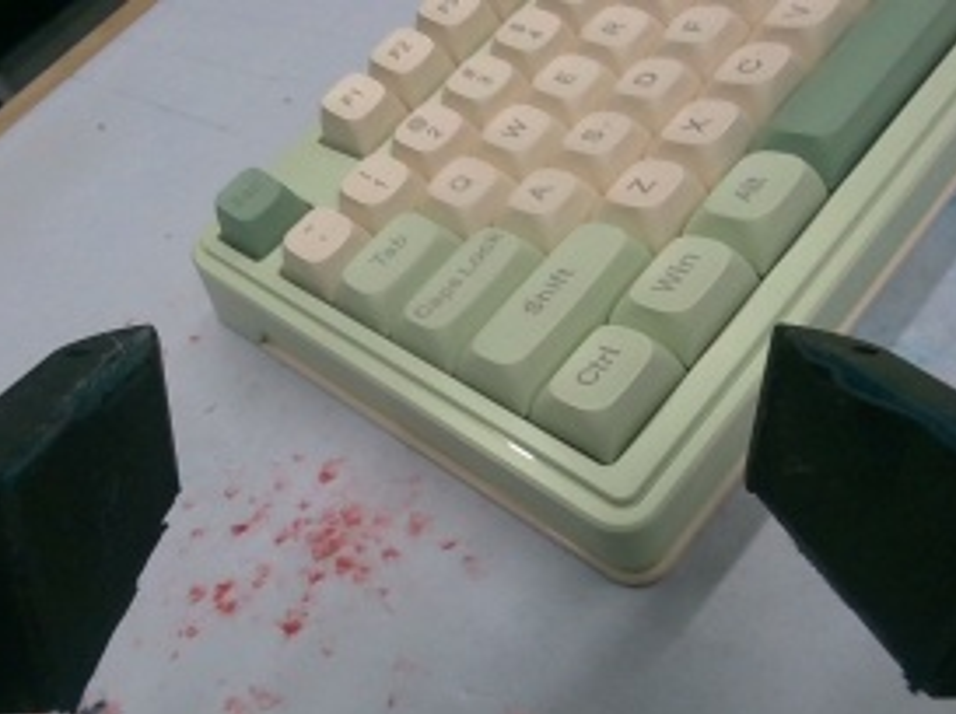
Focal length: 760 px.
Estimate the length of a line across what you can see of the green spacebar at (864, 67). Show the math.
Physical size ≈ 1.8 cm
Opposite edges: (837, 45), (905, 100)
Apparent size = √((905 − 837)² + (100 − 45)²) = 87 px
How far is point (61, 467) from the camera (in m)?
0.076
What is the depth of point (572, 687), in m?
0.131
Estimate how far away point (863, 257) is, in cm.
13.7
